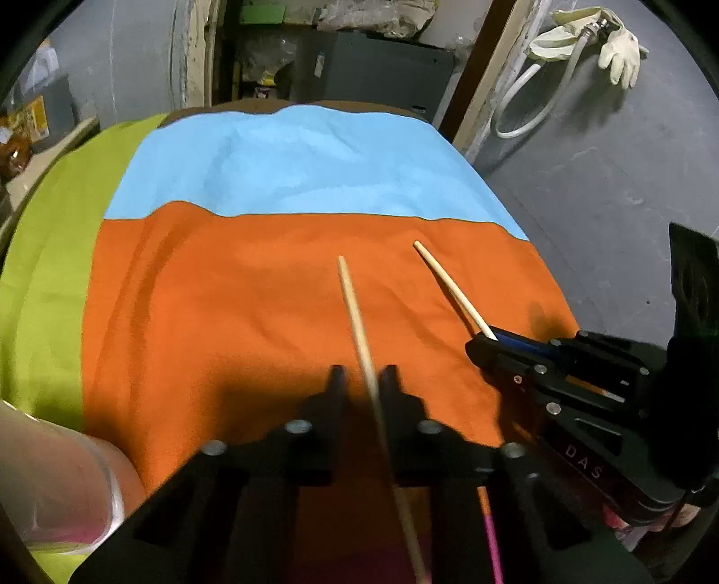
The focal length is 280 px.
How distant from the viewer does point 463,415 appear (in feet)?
0.398

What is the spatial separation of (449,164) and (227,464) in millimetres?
287

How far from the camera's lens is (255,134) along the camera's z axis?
0.191 meters

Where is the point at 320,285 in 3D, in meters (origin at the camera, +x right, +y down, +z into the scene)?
(-0.021, -0.009, 0.143)

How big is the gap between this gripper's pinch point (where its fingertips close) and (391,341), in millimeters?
23

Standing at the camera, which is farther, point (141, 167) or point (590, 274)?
point (590, 274)

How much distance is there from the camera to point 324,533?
8.1 cm

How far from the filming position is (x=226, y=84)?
2.805 ft

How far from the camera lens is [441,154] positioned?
24.8 cm

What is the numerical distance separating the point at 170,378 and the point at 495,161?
3.013 feet

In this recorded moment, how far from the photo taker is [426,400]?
122 mm

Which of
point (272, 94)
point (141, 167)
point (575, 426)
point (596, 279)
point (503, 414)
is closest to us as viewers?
point (575, 426)

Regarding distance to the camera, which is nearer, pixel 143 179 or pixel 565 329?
pixel 143 179

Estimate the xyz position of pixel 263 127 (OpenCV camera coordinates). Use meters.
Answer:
(-0.087, -0.157, 0.199)

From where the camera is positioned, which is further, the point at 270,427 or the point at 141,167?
the point at 141,167

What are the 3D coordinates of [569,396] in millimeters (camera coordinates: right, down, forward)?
(93, 42, 92)

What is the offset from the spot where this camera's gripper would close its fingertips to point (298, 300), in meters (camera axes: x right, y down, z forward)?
(-0.031, -0.036, 0.004)

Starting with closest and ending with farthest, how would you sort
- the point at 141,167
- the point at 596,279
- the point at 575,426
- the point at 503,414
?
the point at 575,426, the point at 503,414, the point at 141,167, the point at 596,279

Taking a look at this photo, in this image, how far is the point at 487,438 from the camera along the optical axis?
0.116m

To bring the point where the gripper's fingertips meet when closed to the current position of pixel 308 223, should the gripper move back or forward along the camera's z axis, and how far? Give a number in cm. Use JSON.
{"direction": "forward", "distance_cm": 3.4}

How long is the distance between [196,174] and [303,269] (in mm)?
110

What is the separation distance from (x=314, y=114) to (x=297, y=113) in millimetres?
18

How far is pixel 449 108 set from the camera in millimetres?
657

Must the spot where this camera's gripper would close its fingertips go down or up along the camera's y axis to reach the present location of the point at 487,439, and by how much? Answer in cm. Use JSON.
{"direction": "down", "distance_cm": 3.3}

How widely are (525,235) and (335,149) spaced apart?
0.193 meters

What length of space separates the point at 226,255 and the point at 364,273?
0.078 m

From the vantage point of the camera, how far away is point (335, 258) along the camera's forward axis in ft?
0.508
